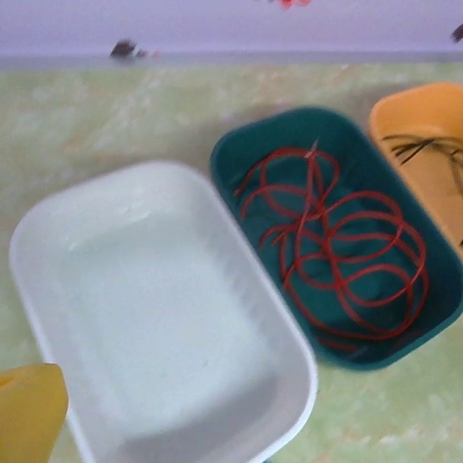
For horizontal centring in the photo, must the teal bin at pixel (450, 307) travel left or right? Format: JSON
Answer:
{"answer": "left"}
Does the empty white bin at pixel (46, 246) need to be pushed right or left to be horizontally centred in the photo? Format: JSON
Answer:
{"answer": "right"}
